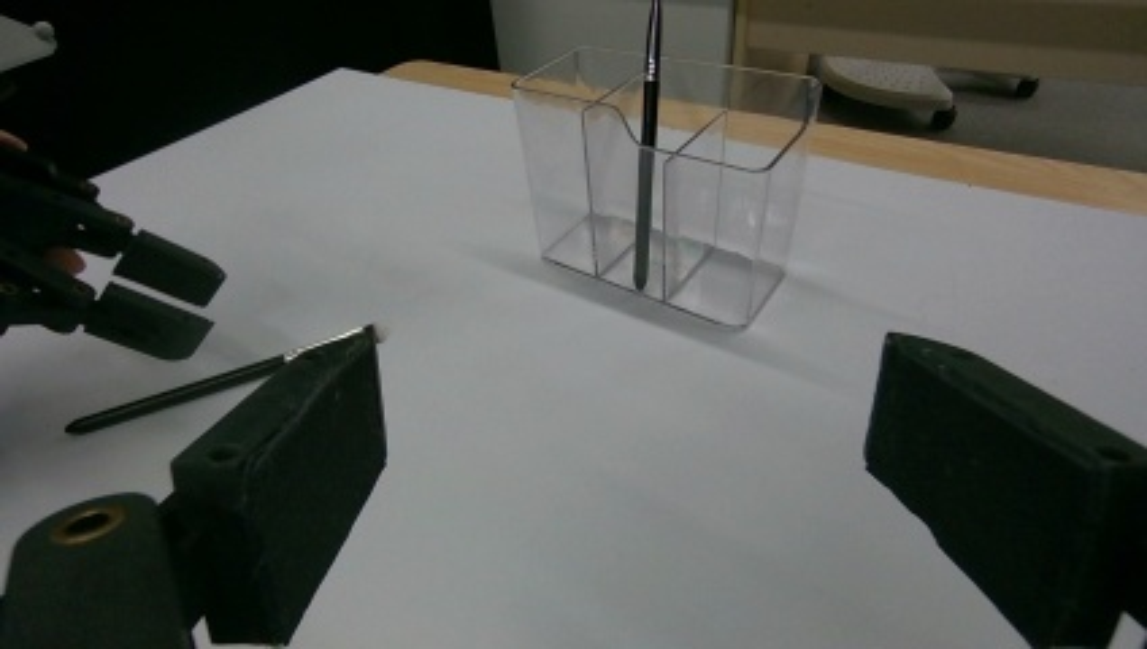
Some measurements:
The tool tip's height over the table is 118 mm.
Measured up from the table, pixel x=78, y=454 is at 0 mm.
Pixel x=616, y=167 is 73 mm above the table.
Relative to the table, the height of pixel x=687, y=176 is 77 mm.
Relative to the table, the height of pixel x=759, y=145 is 69 mm.
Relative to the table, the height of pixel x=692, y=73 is 96 mm.
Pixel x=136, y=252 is 66 mm above the table.
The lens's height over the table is 201 mm.
